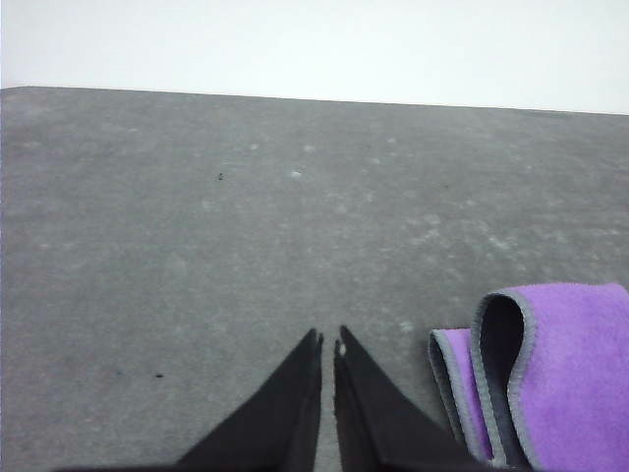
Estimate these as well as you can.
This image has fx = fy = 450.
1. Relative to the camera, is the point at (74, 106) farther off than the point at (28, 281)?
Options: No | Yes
Yes
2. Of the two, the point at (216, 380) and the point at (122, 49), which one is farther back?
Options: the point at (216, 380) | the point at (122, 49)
the point at (122, 49)
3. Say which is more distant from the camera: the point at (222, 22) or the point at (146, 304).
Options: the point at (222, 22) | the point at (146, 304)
the point at (222, 22)
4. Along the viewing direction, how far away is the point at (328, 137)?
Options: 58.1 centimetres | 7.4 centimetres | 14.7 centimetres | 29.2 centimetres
58.1 centimetres
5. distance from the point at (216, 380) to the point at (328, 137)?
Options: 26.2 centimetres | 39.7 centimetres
39.7 centimetres
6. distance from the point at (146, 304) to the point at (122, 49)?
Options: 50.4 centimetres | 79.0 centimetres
50.4 centimetres
